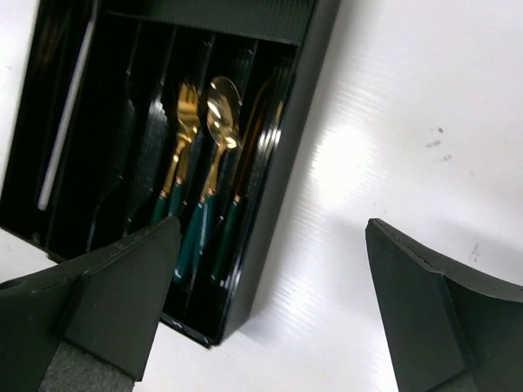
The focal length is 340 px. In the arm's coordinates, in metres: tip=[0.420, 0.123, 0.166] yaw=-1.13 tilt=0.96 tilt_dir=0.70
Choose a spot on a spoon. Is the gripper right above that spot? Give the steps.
Spoon: at (223, 116)
Spot straight below the gripper: (339, 211)
Offset right in the image ≈ -0.091 m
Offset up in the image ≈ 0.082 m
Image right, in the arm's axes = (cos(yaw), sin(yaw)) = (cos(-1.13), sin(-1.13)) = (0.427, -0.904)
Image up, in the arm's axes = (-sin(yaw), cos(yaw)) = (0.904, 0.427)
Move = offset right × image right + offset up × image up = -0.091 × (0.427, -0.904) + 0.082 × (0.904, 0.427) = (0.035, 0.117) m
New position = tip + move = (0.420, 0.123) + (0.035, 0.117) = (0.455, 0.240) m
Length of the move = √(0.035² + 0.117²) = 0.122 m
Lined up (within 0.02 m)? 0.122 ≥ 0.02, so no
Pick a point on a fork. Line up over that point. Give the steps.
Fork: at (183, 107)
Spot straight below the gripper: (339, 211)
Offset right in the image ≈ -0.137 m
Offset up in the image ≈ 0.096 m
Image right, in the arm's axes = (cos(yaw), sin(yaw)) = (cos(-1.13), sin(-1.13)) = (0.427, -0.904)
Image up, in the arm's axes = (-sin(yaw), cos(yaw)) = (0.904, 0.427)
Move = offset right × image right + offset up × image up = -0.137 × (0.427, -0.904) + 0.096 × (0.904, 0.427) = (0.028, 0.165) m
New position = tip + move = (0.420, 0.123) + (0.028, 0.165) = (0.448, 0.288) m
Length of the move = √(0.028² + 0.165²) = 0.167 m
Already lined up (within 0.02 m)? 0.167 ≥ 0.02, so no
